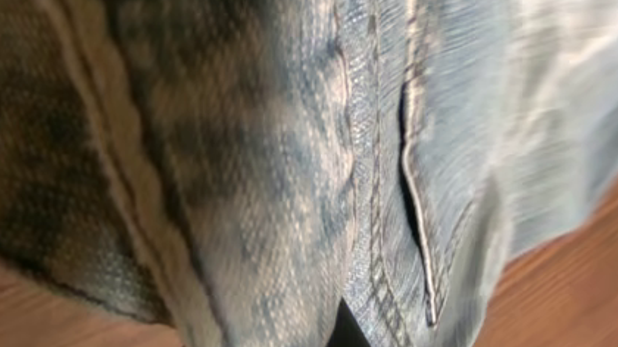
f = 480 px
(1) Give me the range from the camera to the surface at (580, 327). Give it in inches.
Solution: 17.1 in.
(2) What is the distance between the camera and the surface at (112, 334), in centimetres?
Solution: 24.9 cm.
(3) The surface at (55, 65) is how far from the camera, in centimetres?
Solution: 16.5 cm.
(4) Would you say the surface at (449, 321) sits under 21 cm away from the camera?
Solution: Nope.
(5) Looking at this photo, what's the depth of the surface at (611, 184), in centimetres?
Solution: 37.0 cm.
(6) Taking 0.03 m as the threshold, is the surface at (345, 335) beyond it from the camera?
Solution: Yep.
